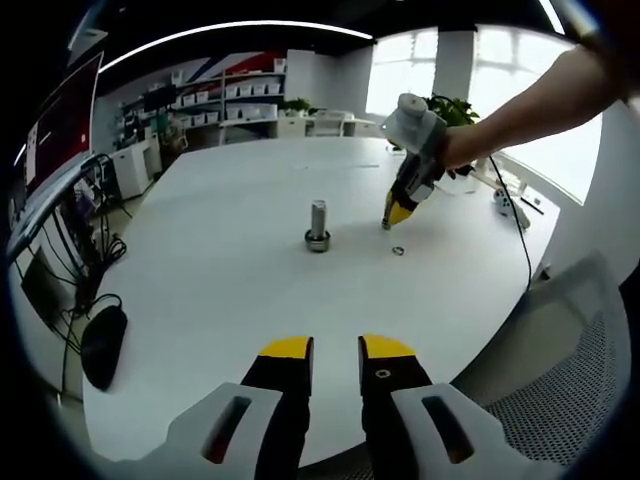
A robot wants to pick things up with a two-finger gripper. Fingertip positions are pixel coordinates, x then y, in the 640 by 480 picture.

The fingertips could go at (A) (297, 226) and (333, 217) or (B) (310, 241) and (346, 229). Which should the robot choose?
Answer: A

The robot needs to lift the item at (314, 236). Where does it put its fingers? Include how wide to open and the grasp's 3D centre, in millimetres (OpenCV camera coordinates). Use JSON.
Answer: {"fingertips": [[299, 219], [337, 230]], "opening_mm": 55, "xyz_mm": [-20, -24, 280]}

